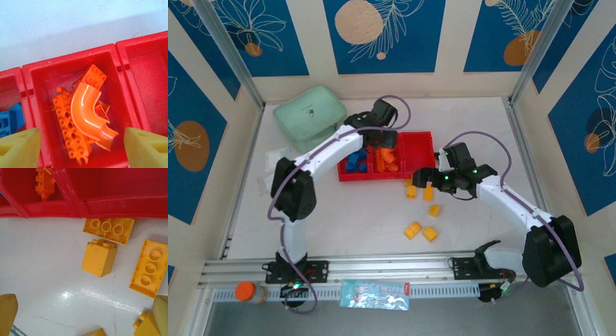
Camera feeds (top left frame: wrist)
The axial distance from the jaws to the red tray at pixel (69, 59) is ninety-six millimetres.
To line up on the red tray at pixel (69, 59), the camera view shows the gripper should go up.
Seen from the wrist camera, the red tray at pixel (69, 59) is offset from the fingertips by fifteen millimetres left.
